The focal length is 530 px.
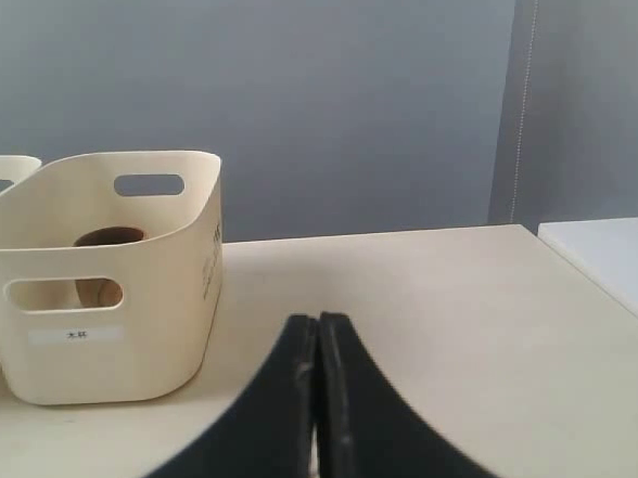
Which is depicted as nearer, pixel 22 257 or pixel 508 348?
pixel 22 257

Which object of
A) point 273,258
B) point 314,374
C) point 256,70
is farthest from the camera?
point 256,70

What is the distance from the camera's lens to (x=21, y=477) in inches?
14.56

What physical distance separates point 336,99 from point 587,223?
0.431 m

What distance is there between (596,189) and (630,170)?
0.064 meters

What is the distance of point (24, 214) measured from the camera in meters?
0.479

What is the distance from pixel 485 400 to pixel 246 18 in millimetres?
659

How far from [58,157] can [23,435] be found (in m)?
0.598

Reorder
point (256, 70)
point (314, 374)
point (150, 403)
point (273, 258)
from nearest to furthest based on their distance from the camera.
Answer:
1. point (314, 374)
2. point (150, 403)
3. point (273, 258)
4. point (256, 70)

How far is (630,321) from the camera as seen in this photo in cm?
51.2

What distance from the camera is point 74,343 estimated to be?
399 millimetres

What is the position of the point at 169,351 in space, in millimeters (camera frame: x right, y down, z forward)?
(-115, 87, 420)

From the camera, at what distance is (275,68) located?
85.8 centimetres

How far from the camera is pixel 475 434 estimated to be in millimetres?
394

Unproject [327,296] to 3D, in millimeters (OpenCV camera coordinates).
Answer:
(9, 61, 569)

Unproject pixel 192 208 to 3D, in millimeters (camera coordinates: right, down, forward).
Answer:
(-139, -34, 587)

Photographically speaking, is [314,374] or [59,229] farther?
[59,229]

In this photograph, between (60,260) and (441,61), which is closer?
(60,260)

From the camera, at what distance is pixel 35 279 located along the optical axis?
370 mm

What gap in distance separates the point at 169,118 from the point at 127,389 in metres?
0.561

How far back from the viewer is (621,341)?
486 millimetres

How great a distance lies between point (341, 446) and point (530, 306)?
514mm

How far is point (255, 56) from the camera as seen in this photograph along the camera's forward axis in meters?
0.848
